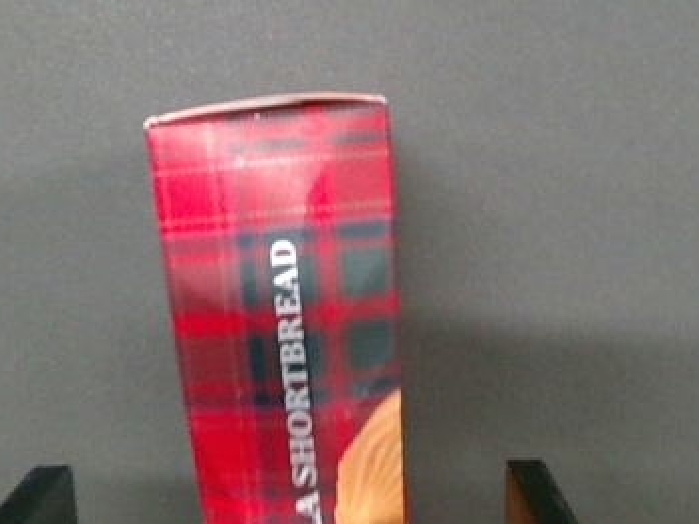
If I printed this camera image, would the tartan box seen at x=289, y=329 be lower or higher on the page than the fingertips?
In the camera image, the tartan box seen at x=289, y=329 appears higher than the fingertips.
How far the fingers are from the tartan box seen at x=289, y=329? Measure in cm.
I estimate 4.7 centimeters.
